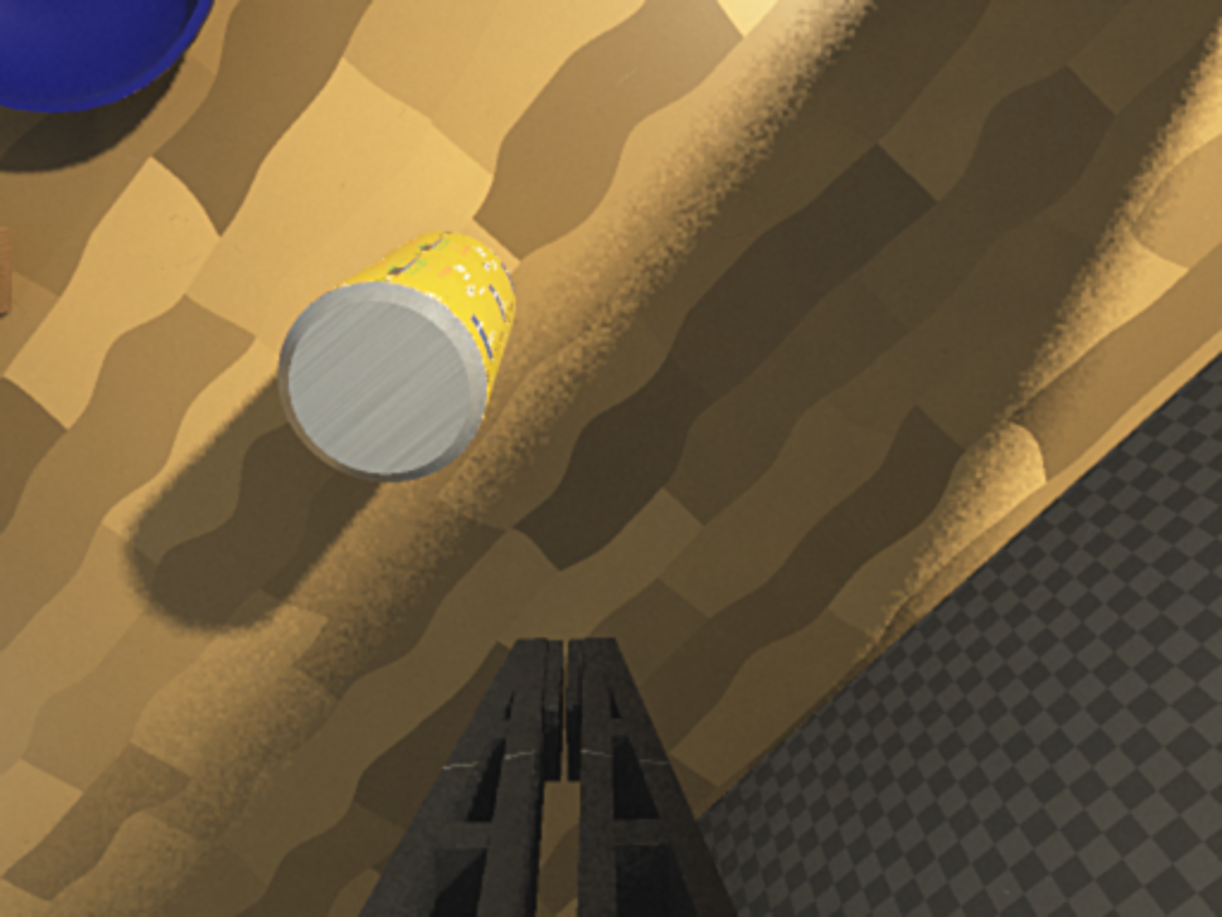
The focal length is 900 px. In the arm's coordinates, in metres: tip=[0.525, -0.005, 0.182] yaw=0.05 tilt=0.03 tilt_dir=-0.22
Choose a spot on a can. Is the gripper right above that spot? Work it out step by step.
Can: at (399, 359)
Going straight down, the gripper lands at: (569, 333)
Gap right in the picture ≈ -0.042 m
Gap up in the picture ≈ 0.022 m, ignoring height (the point only appears below the landing spot because of the viewpoint)
Picture right, in the arm's axes = (cos(yaw), sin(yaw)) = (cos(0.05), sin(0.05)) = (0.999, 0.050)
Picture up, in the arm's axes = (-sin(yaw), cos(yaw)) = (-0.050, 0.999)
Move = gap right × picture right + gap up × picture up = -0.042 × (0.999, 0.050) + 0.022 × (-0.050, 0.999) = (-0.043, 0.020) m
Goal = tip + move = (0.525, -0.005) + (-0.043, 0.020) = (0.482, 0.015) m
Length of the move = √((-0.043)² + 0.020²) = 0.047 m
Lined up (within 0.02 m)? 0.047 ≥ 0.02, so no
